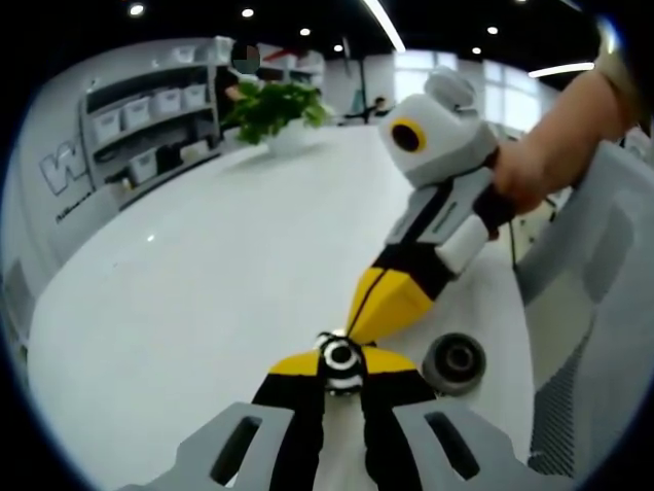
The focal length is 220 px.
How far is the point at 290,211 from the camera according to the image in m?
0.332

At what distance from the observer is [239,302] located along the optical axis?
189mm

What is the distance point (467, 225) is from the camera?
97mm

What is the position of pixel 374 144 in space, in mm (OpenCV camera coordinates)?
(174, -376, 739)

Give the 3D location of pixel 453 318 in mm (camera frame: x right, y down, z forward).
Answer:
(101, 58, 147)

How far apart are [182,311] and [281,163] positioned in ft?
1.801

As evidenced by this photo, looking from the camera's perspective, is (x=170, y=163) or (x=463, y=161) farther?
(x=170, y=163)

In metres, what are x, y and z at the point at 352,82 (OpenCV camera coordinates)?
(0.483, -3.392, 3.621)

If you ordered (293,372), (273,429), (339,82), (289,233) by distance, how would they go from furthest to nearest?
(339,82)
(289,233)
(293,372)
(273,429)

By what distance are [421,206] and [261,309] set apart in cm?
15.4

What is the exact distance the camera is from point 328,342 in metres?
0.128

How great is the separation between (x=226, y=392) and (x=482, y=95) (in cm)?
531.4

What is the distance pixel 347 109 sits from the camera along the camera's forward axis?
402.1 centimetres

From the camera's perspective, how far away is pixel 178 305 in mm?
190

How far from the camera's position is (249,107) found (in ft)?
1.857

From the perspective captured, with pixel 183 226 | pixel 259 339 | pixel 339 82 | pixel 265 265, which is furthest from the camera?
pixel 339 82

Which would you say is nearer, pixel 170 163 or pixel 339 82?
pixel 170 163

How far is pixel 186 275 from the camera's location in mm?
231

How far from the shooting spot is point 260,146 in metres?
1.071

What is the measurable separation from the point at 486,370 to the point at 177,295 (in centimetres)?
30.1

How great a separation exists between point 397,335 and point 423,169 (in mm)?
122

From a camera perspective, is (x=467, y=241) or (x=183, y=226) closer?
(x=467, y=241)

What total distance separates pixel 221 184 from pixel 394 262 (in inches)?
22.03
